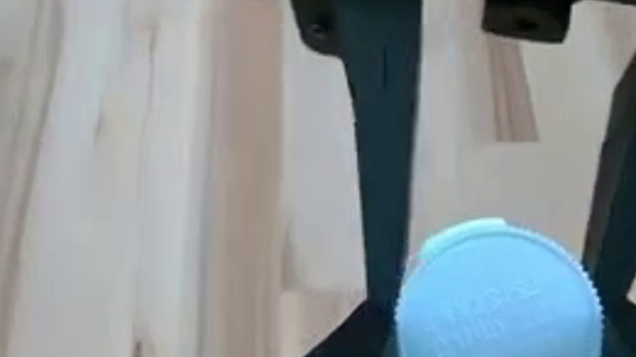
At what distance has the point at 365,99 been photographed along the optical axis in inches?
5.74

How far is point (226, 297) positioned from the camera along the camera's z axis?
1.158 ft

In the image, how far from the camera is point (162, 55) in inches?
16.53

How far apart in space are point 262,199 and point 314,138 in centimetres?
4.3

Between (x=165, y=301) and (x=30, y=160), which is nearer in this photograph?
(x=165, y=301)

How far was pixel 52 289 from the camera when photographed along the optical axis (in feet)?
1.155

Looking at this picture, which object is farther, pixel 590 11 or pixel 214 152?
pixel 590 11

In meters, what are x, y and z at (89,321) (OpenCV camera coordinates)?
(-0.095, 0.060, 0.345)

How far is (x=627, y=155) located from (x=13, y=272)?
289 mm

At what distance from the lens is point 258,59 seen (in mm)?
421

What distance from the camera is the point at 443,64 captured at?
16.72 inches

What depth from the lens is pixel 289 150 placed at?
393 mm

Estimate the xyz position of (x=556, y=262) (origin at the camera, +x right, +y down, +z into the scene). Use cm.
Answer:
(2.9, 1.0, 9.5)

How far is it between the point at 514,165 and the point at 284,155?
0.378ft

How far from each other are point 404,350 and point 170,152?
308 mm

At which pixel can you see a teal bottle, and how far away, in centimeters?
[500,328], 9.3 centimeters

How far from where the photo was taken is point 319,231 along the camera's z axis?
371 millimetres
